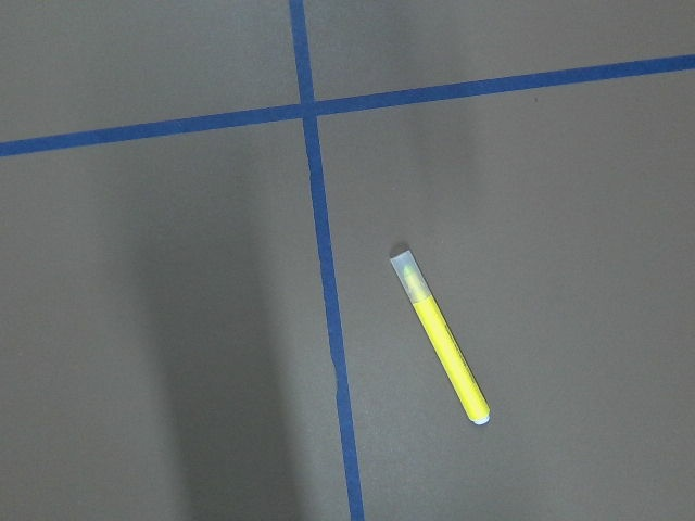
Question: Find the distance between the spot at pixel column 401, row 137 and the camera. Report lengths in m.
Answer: Around 0.356 m.

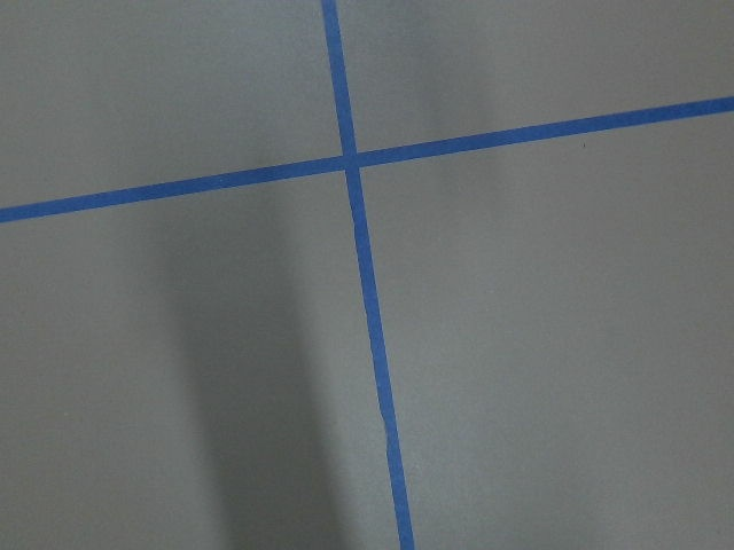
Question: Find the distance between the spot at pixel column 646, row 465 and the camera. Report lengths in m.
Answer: Around 0.375 m.

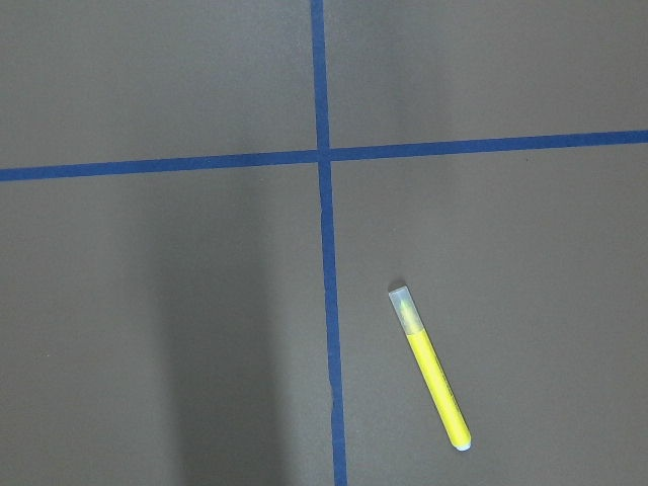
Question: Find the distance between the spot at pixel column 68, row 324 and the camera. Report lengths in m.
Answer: Around 0.379 m.

